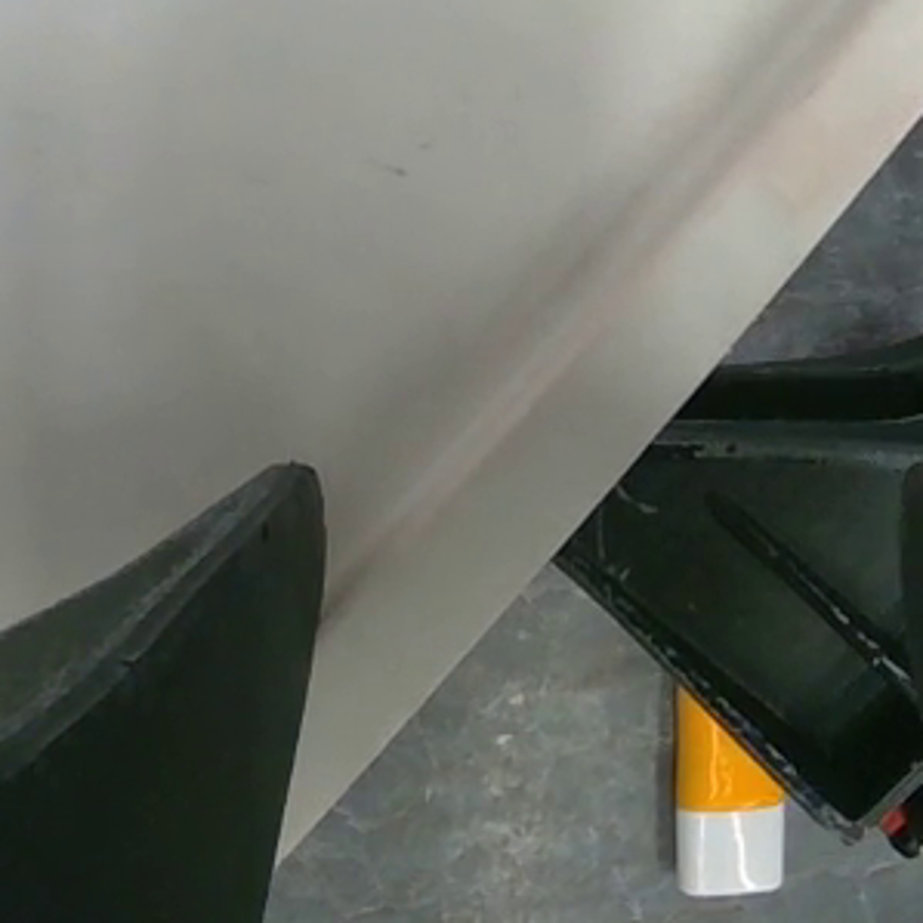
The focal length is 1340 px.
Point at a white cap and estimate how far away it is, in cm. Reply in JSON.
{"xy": [726, 841], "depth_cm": 41.5}
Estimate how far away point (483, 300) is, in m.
0.161
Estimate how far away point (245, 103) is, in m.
0.152
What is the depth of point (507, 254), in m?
0.162
